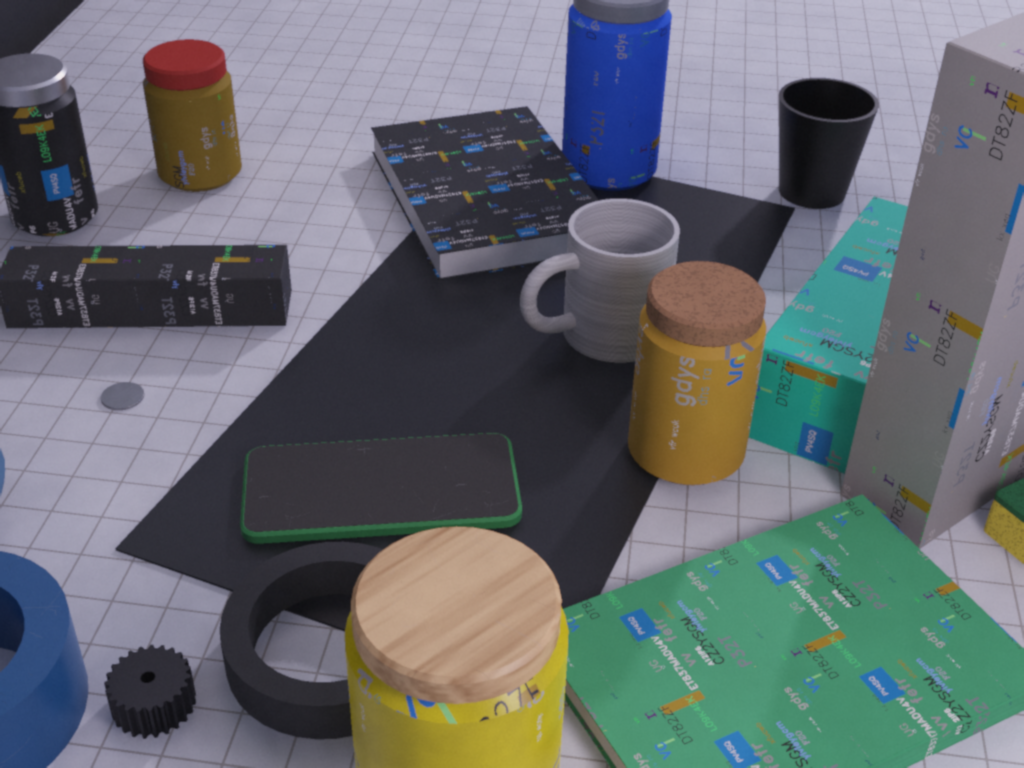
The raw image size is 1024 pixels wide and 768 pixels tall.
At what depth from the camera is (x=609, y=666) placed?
62.0 centimetres

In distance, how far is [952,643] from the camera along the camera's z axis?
2.082 feet

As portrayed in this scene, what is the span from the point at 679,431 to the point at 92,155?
56.3cm

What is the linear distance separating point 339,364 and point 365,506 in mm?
139

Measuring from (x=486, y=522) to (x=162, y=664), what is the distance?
0.605 feet

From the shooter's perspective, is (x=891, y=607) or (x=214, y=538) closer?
(x=891, y=607)

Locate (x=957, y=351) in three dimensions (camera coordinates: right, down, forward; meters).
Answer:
(0.214, -0.016, 0.634)

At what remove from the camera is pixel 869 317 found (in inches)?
30.01

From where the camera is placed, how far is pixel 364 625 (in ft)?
1.62

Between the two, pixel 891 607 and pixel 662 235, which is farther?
pixel 662 235

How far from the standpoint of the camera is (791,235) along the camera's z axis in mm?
957

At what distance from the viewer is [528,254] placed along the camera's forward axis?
91.2cm

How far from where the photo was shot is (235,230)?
3.111 ft

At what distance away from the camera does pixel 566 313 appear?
0.84 m

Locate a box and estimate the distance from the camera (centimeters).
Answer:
[145,286], 83.3 centimeters

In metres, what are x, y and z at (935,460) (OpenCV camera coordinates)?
(0.215, 0.039, 0.672)

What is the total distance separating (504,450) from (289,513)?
127 mm

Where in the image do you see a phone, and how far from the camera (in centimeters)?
(378, 487), 72.4 centimeters

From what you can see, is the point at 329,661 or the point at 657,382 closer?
the point at 329,661
